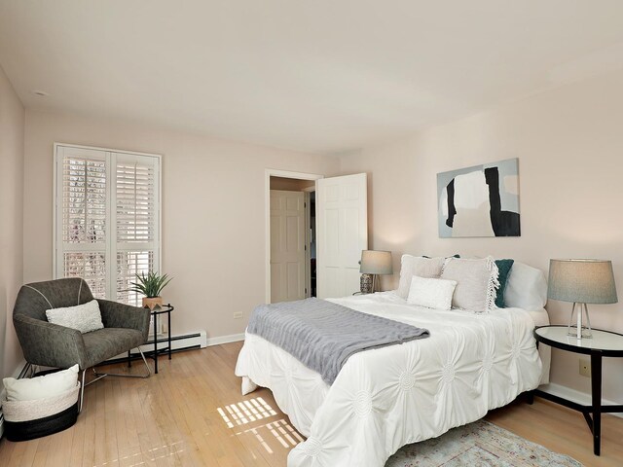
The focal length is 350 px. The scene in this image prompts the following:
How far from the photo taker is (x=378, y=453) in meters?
1.74

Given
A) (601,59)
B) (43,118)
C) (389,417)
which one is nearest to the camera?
(389,417)

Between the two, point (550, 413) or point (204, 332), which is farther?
point (204, 332)

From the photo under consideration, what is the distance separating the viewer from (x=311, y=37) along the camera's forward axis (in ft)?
7.20

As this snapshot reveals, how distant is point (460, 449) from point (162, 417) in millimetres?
2028

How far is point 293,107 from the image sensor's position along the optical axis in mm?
3361

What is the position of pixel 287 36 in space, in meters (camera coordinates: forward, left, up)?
(2.18, 0.15, 1.23)

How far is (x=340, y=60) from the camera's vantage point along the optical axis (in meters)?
2.49

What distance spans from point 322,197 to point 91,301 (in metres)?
3.09

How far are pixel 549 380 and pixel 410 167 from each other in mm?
2540

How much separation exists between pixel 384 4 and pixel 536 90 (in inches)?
73.3

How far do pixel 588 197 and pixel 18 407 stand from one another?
427cm

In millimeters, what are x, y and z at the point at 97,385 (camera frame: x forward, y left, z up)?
(3102, 1886, -1345)

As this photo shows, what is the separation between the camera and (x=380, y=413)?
6.05 ft

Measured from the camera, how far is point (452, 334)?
2.25 meters

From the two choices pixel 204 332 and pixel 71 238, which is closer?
pixel 71 238

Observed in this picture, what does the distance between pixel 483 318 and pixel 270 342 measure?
5.19ft

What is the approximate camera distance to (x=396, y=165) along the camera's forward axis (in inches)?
175

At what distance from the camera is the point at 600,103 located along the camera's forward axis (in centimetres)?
264

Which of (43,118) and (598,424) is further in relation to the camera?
(43,118)

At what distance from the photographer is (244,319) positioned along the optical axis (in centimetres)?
452

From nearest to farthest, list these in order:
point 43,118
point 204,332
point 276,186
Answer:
1. point 43,118
2. point 204,332
3. point 276,186

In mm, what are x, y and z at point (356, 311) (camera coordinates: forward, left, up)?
(2816, -363, -628)
